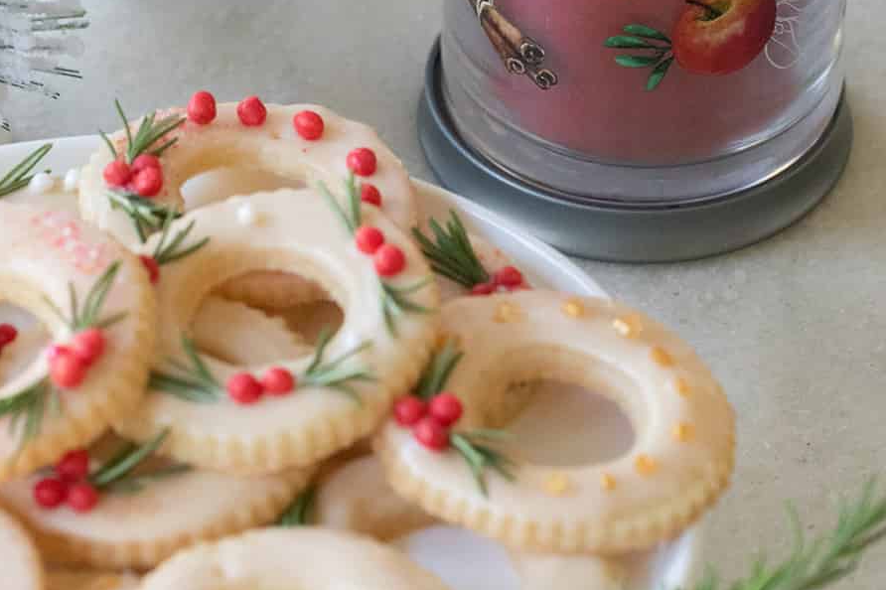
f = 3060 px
(1) Could you tell me how long the candle base plate is in the real world? Give it in cm.
Solution: 8.9
